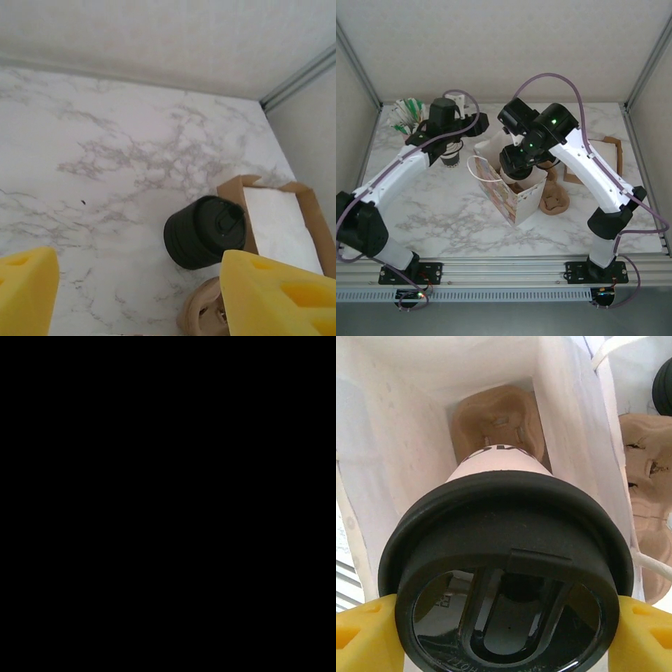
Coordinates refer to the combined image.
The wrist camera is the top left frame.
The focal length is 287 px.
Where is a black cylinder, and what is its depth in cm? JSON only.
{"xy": [205, 233], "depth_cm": 35.5}
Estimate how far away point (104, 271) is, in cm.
35.5
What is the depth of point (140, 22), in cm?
43.6
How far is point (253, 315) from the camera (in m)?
0.070
